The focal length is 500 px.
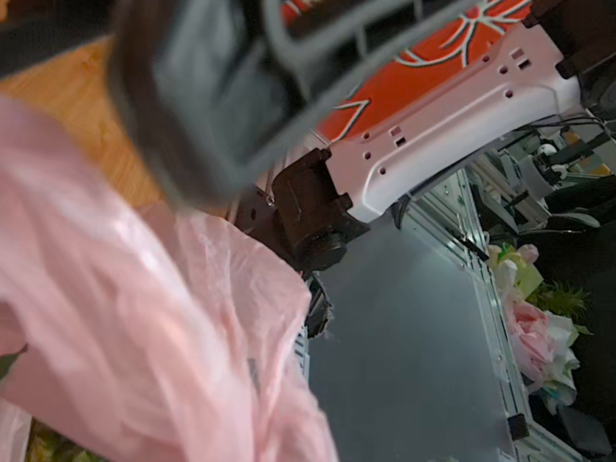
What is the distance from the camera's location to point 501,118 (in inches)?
15.38

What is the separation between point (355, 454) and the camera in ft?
1.701

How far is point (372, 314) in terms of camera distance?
2.146 ft

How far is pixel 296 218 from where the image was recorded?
0.476m

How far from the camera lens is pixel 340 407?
533mm

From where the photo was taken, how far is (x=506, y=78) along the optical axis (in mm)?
383

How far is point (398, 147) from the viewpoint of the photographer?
0.427 meters

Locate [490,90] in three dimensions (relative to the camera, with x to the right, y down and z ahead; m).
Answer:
(0.140, -0.104, 0.391)

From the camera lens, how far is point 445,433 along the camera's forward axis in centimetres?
64.4

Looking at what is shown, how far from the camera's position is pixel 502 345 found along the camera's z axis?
0.886 metres

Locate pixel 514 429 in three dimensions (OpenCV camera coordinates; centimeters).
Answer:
(28.6, 25.7, 76.4)

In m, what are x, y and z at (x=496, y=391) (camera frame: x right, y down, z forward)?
(0.272, 0.216, 0.791)
